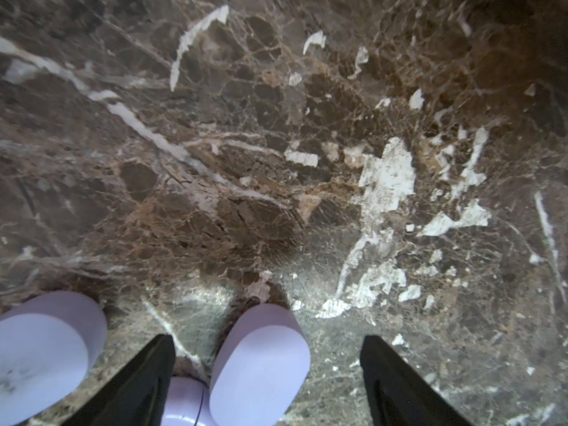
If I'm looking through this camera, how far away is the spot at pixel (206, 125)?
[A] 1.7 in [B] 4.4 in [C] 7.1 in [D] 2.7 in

B

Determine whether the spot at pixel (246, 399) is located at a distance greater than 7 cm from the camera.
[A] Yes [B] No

A

